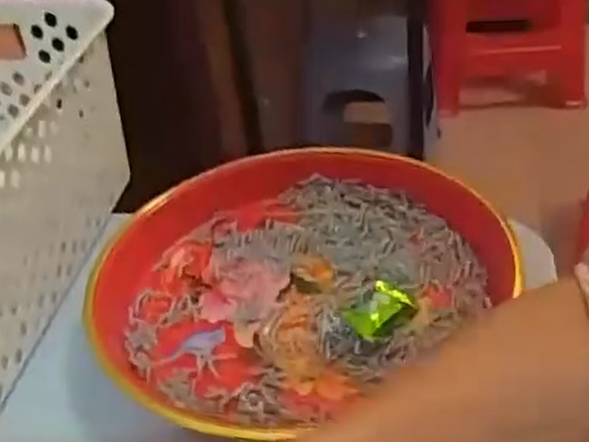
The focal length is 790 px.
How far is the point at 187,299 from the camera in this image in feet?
1.469

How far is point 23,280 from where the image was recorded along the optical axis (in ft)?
1.374

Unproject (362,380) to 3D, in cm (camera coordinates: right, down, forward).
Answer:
(3.3, 7.7, 37.7)

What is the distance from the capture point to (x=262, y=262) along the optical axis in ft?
1.521

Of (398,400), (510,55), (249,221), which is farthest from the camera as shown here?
(510,55)

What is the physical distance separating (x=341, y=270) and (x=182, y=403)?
0.122 metres

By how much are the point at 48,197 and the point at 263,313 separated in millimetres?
127

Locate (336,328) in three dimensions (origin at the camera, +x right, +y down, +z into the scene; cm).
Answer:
(2.2, 5.5, 40.2)

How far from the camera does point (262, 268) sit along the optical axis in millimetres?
460

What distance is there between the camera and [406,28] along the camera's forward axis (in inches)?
79.72

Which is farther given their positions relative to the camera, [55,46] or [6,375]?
[55,46]

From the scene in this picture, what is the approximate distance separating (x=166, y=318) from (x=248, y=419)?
9.3 cm

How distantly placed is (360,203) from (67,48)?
0.207 meters

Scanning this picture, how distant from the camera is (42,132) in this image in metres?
0.424

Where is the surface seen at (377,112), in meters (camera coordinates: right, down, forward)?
(0.232, -0.300, 2.248)

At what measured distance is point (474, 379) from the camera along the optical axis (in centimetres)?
28.0

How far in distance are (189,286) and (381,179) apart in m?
0.137

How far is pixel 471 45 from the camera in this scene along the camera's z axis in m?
2.281

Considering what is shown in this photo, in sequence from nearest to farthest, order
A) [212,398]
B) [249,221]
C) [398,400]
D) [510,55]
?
[398,400] → [212,398] → [249,221] → [510,55]

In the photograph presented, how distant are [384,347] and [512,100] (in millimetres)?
2255

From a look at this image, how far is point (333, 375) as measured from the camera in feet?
1.260

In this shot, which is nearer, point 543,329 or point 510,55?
point 543,329
